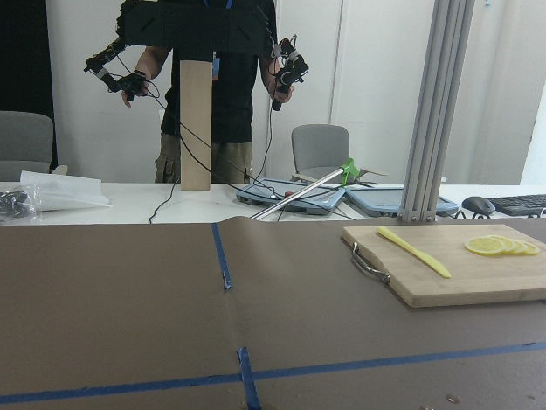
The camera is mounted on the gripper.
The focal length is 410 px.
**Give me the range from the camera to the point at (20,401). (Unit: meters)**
0.316 m.

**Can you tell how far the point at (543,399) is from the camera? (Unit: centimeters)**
35.1 cm.

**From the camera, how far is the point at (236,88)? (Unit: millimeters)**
1587 mm.

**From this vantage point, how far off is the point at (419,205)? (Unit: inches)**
30.6 in.

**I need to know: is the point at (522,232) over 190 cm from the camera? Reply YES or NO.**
NO.

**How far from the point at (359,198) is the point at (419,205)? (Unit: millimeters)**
465 mm.

